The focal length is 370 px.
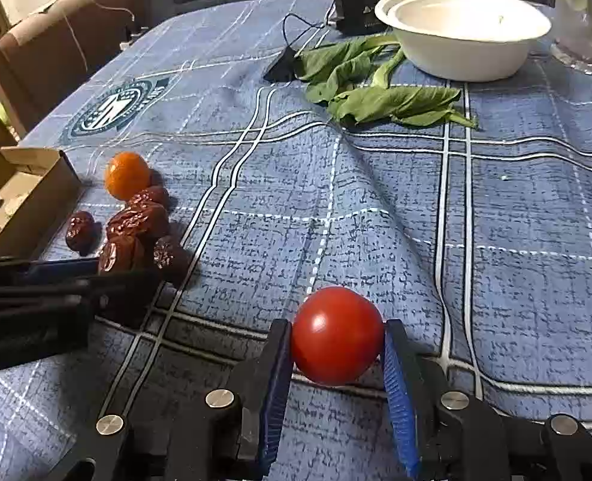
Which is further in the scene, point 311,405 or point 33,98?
point 33,98

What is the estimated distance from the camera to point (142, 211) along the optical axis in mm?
201

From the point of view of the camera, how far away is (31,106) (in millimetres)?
931

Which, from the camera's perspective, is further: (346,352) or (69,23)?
(69,23)

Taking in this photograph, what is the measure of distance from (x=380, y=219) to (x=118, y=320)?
14.4 centimetres

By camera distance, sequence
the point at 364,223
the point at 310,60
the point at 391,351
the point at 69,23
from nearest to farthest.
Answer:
the point at 391,351 < the point at 364,223 < the point at 310,60 < the point at 69,23

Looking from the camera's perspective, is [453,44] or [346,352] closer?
[346,352]

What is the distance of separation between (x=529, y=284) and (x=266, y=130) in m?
0.20

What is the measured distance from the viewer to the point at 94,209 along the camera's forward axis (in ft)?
0.84

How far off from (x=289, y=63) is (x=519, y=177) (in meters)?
0.21

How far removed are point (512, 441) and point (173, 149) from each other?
11.02 inches

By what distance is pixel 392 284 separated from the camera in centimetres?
14.6

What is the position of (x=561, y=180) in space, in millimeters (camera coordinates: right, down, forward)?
(149, -34, 167)

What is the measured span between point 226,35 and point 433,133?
1.181 ft

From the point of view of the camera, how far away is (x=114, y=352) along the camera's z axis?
173 mm

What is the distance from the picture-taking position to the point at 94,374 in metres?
0.17

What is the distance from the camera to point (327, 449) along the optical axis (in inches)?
4.84

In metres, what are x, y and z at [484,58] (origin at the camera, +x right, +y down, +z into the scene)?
(0.129, -0.129, 0.211)

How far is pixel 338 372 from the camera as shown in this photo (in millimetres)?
108

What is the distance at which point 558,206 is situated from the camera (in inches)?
6.22

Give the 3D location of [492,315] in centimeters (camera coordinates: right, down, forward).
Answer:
(8.2, 3.3, 13.8)

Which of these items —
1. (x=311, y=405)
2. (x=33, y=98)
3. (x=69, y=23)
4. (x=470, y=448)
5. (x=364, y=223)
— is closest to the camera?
(x=470, y=448)

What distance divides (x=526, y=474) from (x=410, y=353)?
48mm
